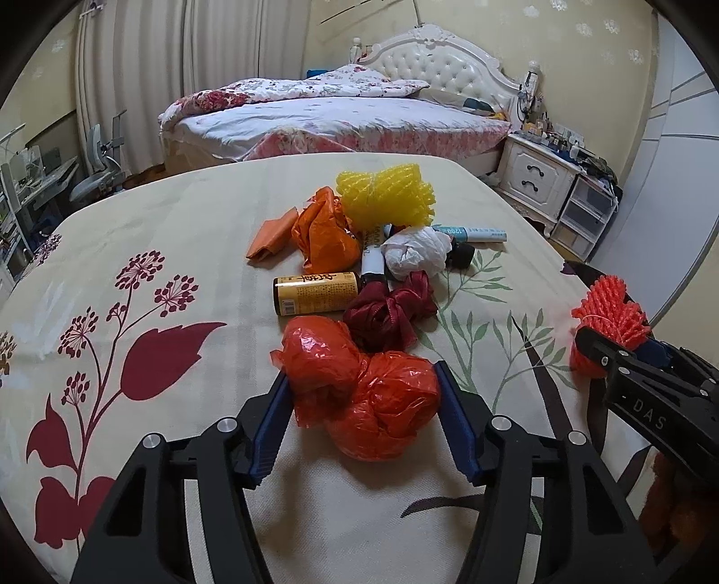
The range from the camera to the yellow-label bottle near <315, 294> is 160 mm.
The estimated depth of the white crumpled bag near <416, 251> from the camera is 183 mm.
The teal tube near <472, 233> is at a depth of 239 mm.
Relative to the camera, the dark red ribbon near <387, 314> sits at a depth of 147 mm.
